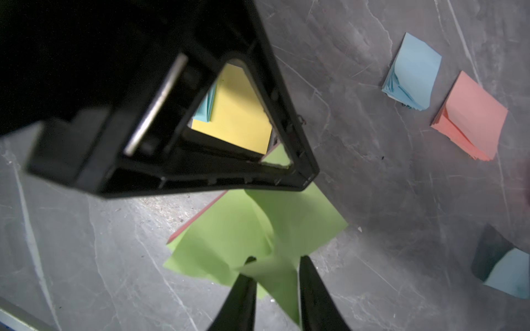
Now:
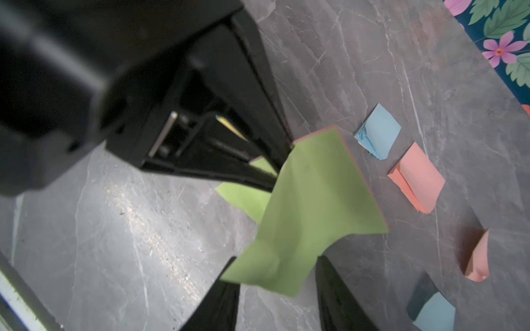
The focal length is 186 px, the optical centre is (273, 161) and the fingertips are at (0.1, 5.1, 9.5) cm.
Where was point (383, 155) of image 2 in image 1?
[424, 104]
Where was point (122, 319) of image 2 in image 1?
out of view
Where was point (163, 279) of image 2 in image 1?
[206, 307]
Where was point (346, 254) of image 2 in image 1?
[393, 231]
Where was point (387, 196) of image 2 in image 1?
[433, 152]
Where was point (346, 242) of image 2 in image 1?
[392, 218]
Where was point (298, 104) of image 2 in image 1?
[302, 69]
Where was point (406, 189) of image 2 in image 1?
[457, 137]
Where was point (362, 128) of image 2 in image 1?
[391, 75]
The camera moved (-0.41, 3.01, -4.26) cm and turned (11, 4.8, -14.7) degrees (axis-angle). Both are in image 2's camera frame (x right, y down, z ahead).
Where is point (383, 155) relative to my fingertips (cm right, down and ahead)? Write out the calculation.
Match in image 1: (424, 104)
Lens distortion: small, but non-square pixels can throw off triangulation
Depth by eye ≈ 26.2 cm
Right of the camera = (x − centre x) × depth ÷ focal length = (383 − 273) × 26.2 ÷ 186 = 15.5 cm
Down from the camera = (y − centre y) × depth ÷ focal length = (155 − 161) × 26.2 ÷ 186 = -0.8 cm
From the fingertips = (right, down, depth) − fingertips = (15.5, -0.8, 26.2) − (0.1, 5.1, 9.5) = (15.4, -5.9, 16.7) cm
If I closed now, would that point be between the fingertips? no
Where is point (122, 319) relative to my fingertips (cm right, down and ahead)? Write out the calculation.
Match in image 1: out of view, so can't triangulate
Depth by eye ≈ 18.1 cm
Right of the camera ≈ -14.7 cm
Down from the camera ≈ 14.3 cm
From the fingertips = (right, down, depth) − fingertips = (-14.7, 14.3, 18.1) − (0.1, 5.1, 9.5) = (-14.8, 9.2, 8.6) cm
If I closed now, would that point be between the fingertips? no
